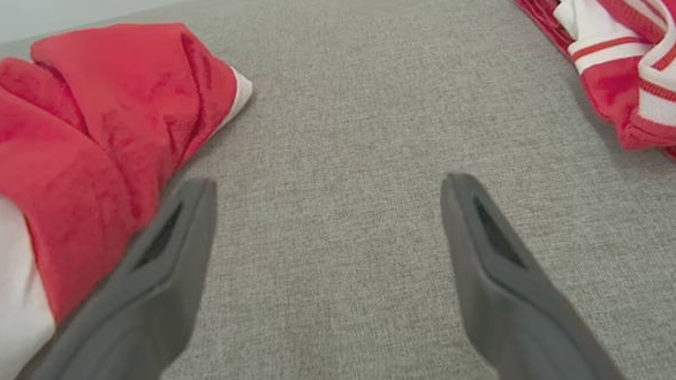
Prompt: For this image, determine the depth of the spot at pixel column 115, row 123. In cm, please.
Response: 22.5 cm

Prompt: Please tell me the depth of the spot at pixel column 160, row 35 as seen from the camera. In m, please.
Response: 0.262 m

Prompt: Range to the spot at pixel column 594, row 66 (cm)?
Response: 22.7 cm

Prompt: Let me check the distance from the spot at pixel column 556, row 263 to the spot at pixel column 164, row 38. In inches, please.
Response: 7.7 in

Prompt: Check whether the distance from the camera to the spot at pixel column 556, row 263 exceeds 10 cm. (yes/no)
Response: Yes

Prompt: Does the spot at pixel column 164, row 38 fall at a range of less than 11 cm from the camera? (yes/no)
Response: No

